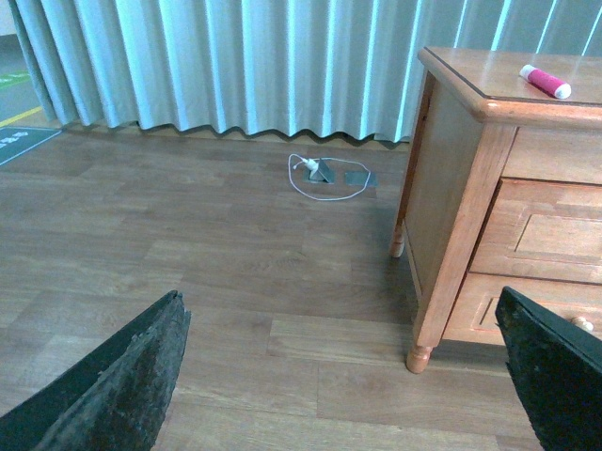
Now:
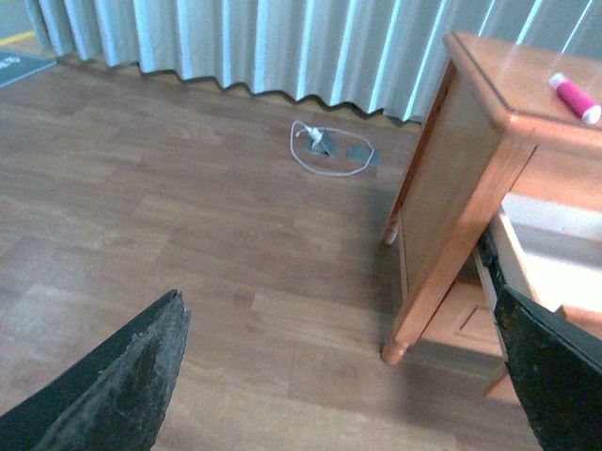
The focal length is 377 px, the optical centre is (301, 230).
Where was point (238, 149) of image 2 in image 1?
[239, 187]
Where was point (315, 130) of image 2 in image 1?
[311, 160]
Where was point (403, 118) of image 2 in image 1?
[394, 140]
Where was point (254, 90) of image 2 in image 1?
[248, 132]
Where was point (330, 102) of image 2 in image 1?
[322, 134]
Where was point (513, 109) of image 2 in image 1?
[489, 96]
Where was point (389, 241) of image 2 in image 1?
[398, 254]
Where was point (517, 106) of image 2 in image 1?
[494, 94]
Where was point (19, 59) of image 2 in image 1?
[27, 133]
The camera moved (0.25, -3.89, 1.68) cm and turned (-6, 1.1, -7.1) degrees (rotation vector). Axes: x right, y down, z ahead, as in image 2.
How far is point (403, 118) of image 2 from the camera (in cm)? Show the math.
Same point in image 1: (394, 140)
Lens distortion: small
With the camera's turn undone = (394, 140) rotated by (6, -1.1, 7.1) degrees = (402, 110)
Shift in y = 110 - 118 = -8 px, too small to triangulate
Depth by eye ≈ 167.3 cm
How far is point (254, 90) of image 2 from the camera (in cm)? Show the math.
Same point in image 1: (248, 132)
Lens distortion: small
With the camera's turn undone = (248, 132) rotated by (6, -1.1, 7.1) degrees = (254, 82)
Shift in y = 82 - 90 = -8 px, too small to triangulate
Depth by eye ≈ 166.7 cm
